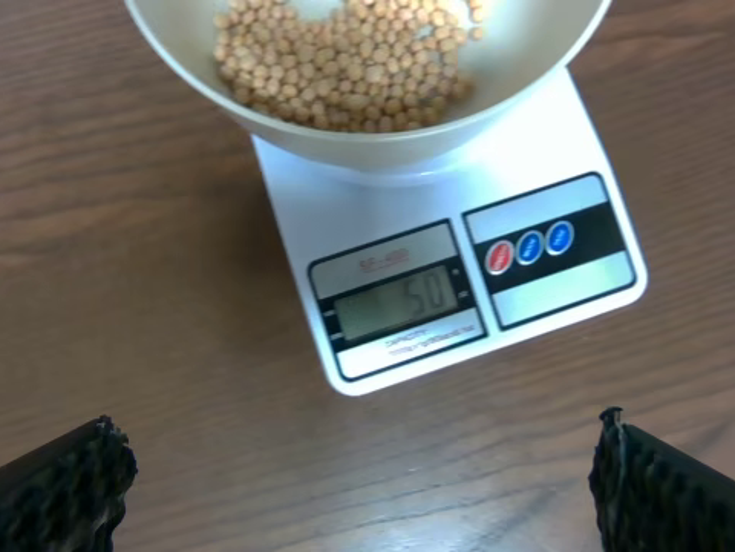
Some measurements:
- How far back from the lens is the surface at <239, 315>? Answer in inches. Roughly is fine.
- 9 in
- I'm checking: the surface at <172, 62> further than 10 in from the camera?
- no
- Depth comparison between the surface at <273, 443> and the surface at <3, 508>: which is farther?
- the surface at <273, 443>
- Is the surface at <265, 325> less than 7 in out from the lens?
- no
- What's the depth of the surface at <663, 224> in this frame? Answer in inches. Roughly is fine.
- 10 in
- i need the depth for the surface at <700, 147>
Answer in inches. Roughly is fine.
- 10 in
- Distance between the surface at <239, 315> and the surface at <3, 508> please
Answer in inches. Roughly is fine.
- 7 in
